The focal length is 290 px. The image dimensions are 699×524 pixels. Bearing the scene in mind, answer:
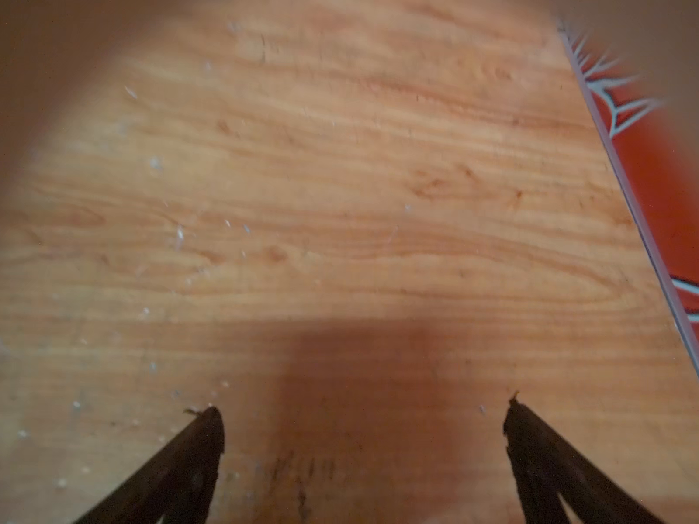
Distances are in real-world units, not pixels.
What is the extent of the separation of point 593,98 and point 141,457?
1.600 ft

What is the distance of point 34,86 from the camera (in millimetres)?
167

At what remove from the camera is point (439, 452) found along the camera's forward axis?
0.441ft

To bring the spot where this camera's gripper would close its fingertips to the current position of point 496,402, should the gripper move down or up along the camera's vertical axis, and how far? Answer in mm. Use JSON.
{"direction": "down", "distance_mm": 18}

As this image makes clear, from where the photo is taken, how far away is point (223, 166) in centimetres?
16.9

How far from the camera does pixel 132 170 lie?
6.24 inches

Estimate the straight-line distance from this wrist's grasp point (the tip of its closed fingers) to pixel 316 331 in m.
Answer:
0.056

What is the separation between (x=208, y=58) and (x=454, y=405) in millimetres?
248

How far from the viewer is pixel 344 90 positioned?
21.2 centimetres

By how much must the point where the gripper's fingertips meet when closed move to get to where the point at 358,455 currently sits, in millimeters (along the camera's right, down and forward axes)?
(-2, 29, 33)

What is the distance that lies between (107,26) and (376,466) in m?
0.285

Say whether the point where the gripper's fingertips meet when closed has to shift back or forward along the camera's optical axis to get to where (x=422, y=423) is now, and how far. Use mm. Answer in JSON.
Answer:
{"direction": "forward", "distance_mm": 42}

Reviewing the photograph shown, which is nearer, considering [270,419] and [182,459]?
[182,459]

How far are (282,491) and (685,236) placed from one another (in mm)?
363

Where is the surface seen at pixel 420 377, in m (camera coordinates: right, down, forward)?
(0.036, 0.053, 0.145)

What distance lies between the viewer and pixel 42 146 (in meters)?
0.155

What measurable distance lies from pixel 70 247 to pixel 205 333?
7.1 cm

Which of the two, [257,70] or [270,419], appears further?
[257,70]

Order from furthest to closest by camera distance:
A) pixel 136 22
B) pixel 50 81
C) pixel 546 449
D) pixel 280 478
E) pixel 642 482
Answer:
pixel 136 22 → pixel 50 81 → pixel 642 482 → pixel 280 478 → pixel 546 449

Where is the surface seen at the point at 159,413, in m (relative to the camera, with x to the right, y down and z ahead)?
(-0.075, 0.056, 0.122)

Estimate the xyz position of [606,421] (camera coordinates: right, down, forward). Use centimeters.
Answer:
(14.1, 8.1, 15.4)

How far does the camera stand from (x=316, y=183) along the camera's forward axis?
0.579ft

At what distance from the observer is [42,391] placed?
119 millimetres

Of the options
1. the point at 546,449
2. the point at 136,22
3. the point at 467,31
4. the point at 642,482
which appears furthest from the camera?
the point at 467,31

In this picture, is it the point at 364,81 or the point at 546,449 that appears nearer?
the point at 546,449

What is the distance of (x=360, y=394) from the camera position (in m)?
0.138

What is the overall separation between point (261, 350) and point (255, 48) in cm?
19.6
